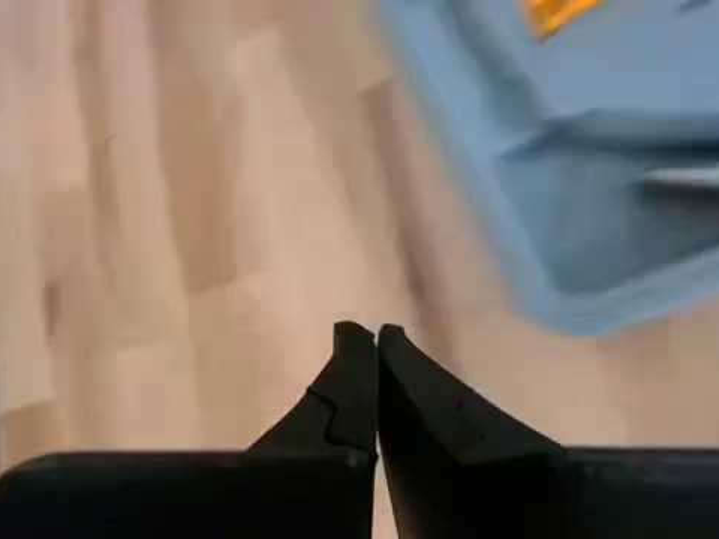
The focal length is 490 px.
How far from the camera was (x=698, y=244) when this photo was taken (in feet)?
0.387

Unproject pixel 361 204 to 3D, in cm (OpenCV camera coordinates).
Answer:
(0.0, -2.1, 15.5)

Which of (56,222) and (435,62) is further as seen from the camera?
(56,222)

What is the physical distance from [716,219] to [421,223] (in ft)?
0.234

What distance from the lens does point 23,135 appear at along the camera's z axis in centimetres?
23.3

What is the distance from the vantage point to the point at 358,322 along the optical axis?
15.3cm

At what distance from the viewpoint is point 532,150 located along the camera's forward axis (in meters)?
0.135

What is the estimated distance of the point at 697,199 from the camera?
0.389 ft

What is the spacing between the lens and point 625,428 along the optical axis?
123 mm

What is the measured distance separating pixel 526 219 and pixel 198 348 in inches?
4.84

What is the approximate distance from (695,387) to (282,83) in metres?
0.151

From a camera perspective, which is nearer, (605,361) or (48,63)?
(605,361)

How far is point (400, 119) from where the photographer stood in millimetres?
151

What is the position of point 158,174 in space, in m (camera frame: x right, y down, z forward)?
(-0.082, -0.039, 0.193)

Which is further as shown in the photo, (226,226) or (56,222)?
(56,222)

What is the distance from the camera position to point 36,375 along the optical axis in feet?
0.717

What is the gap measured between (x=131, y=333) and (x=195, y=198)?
0.063 meters

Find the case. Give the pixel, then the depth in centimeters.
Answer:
(602, 166), 12.8 centimeters
